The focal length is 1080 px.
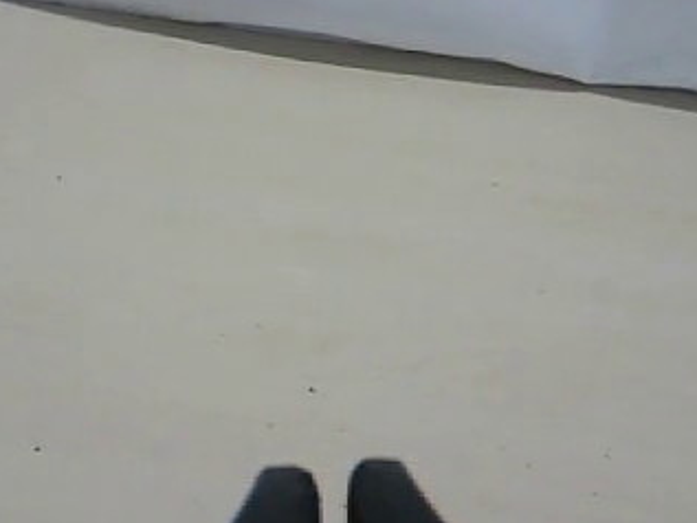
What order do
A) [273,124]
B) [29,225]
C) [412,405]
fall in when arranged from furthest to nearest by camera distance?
[273,124] → [29,225] → [412,405]

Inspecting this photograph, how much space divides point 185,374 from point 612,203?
25.8cm

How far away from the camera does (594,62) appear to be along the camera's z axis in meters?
0.67

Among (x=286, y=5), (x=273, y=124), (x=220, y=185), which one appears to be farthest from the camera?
(x=286, y=5)

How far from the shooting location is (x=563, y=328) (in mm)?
467

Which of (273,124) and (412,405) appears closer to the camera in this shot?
(412,405)

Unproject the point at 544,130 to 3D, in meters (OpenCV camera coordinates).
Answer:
(0.111, -0.075, 0.629)

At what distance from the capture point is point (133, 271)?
467 millimetres

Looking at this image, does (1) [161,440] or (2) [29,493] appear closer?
(2) [29,493]

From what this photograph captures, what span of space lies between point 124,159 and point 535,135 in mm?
233

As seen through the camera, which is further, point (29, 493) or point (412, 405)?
point (412, 405)

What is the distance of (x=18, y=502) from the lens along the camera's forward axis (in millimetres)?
351

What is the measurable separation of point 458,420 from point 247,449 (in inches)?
3.22

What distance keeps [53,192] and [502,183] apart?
0.23 metres

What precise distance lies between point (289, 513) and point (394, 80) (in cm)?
58.2

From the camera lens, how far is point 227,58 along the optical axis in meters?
0.67

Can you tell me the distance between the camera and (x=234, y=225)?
50.8cm

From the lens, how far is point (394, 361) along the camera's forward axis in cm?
43.5

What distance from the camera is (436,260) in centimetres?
50.2

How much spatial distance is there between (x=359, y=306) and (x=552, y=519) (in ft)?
0.43

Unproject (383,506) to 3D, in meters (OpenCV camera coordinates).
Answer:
(0.003, 0.023, 0.103)

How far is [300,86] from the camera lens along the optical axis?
2.108ft

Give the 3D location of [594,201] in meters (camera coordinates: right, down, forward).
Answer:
(0.126, -0.031, 0.564)
